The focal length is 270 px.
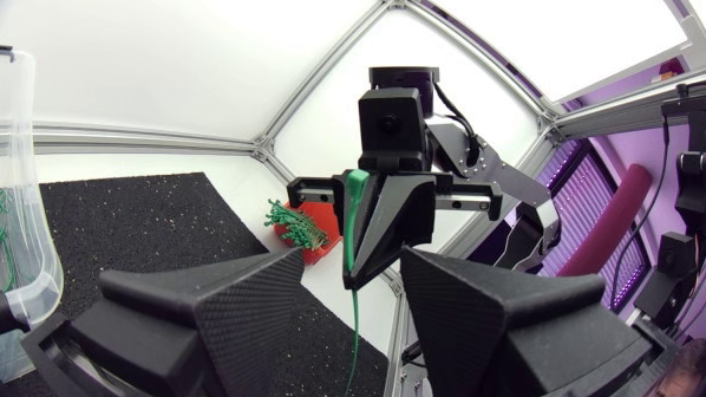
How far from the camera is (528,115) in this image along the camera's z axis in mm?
728

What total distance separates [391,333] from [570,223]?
2730mm

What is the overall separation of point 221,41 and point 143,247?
17.29 inches

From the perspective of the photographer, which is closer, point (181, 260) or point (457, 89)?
point (181, 260)

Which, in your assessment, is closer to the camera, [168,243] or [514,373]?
[514,373]

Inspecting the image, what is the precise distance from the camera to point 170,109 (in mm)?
476

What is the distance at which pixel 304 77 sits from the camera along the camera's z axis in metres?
0.831

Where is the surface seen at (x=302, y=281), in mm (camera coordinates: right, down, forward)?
(-107, 180, 551)

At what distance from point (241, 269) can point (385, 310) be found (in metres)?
0.717

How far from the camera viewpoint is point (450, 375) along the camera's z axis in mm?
52

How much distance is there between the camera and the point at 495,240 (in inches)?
71.97

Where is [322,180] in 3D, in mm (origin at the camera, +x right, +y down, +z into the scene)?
(-24, -15, 214)

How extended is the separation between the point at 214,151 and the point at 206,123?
8.9 cm

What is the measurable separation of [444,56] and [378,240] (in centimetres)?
84.9

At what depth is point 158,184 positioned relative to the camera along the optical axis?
1.321 feet

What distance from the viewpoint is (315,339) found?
16.46 inches

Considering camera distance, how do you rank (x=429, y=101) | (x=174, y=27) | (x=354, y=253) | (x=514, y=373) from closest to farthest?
1. (x=514, y=373)
2. (x=354, y=253)
3. (x=429, y=101)
4. (x=174, y=27)

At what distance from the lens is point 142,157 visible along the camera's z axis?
42.3cm

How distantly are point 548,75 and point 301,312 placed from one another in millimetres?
853

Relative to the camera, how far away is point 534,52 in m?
0.529

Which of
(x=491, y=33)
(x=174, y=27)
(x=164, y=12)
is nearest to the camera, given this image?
(x=164, y=12)

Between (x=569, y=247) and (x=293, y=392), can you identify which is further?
(x=569, y=247)

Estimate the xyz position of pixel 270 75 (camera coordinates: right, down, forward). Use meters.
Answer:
(-0.237, -0.353, 0.687)
